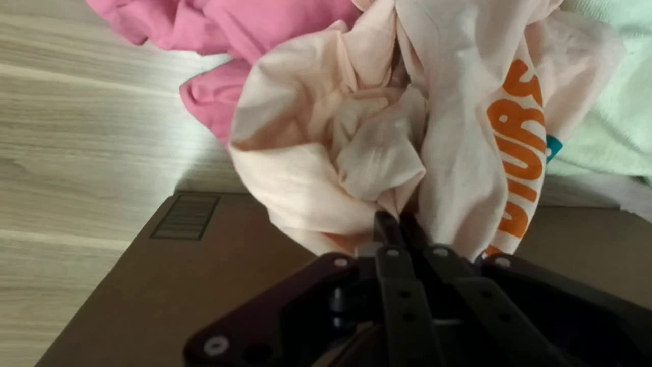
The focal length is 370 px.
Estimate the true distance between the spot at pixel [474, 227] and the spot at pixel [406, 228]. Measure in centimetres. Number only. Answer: 2.7
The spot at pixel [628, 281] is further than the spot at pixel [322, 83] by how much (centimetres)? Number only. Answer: 9.9
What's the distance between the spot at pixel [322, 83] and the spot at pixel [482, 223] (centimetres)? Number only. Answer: 9.8
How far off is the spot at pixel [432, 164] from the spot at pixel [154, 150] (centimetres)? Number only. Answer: 27.9
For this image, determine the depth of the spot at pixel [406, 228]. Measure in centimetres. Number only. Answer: 15.3
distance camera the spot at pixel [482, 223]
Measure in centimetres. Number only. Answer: 14.9
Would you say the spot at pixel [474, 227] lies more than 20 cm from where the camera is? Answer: Nope
